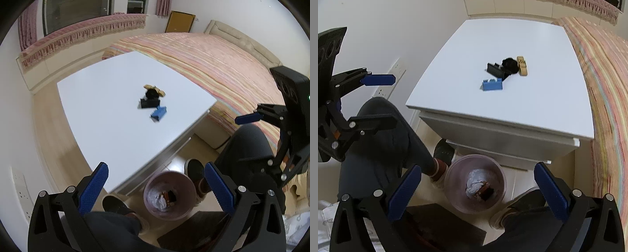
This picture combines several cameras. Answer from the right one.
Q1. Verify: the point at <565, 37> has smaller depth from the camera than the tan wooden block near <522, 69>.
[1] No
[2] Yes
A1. 1

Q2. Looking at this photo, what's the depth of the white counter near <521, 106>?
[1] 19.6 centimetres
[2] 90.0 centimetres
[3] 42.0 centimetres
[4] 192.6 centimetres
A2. 1

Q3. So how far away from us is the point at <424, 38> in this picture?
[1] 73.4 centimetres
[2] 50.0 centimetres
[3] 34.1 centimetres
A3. 1

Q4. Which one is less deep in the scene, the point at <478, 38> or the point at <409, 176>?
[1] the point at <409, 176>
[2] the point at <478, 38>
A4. 1

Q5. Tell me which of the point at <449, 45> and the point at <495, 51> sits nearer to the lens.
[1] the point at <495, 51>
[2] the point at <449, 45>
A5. 1

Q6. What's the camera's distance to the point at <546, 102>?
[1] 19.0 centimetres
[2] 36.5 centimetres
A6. 1

